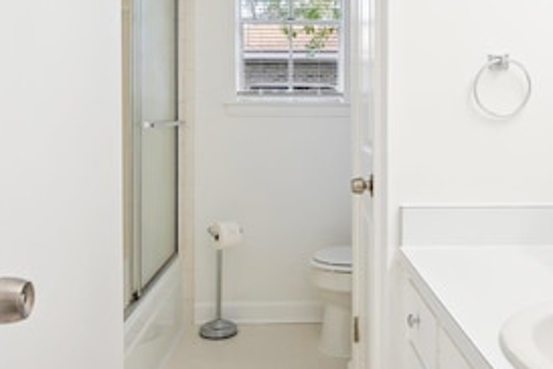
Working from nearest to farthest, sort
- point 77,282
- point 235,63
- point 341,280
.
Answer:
point 77,282 < point 341,280 < point 235,63

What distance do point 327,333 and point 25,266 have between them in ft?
6.66

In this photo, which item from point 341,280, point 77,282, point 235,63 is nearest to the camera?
point 77,282

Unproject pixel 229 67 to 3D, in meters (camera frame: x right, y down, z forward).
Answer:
(-0.25, -0.65, 3.21)

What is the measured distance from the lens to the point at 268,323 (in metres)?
3.33

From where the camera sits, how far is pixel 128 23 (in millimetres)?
2307

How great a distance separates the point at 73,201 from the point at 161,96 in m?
1.66

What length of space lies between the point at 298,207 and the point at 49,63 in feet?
7.45

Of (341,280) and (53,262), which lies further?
(341,280)

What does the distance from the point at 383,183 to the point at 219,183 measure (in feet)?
6.16

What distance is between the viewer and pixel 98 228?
1.43m

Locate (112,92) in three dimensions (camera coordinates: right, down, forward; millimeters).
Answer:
(-412, -239, 1497)

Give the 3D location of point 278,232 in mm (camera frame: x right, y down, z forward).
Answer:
(21, 250, 3317)

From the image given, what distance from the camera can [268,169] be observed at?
3272mm

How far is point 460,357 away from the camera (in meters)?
1.00

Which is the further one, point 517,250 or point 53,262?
point 517,250

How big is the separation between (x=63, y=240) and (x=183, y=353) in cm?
183

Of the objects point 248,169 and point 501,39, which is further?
point 248,169

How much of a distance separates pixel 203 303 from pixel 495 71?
91.2 inches

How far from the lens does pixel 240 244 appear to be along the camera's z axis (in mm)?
3304

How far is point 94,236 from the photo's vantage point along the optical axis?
1.41 meters

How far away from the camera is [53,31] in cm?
114

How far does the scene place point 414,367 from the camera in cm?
142
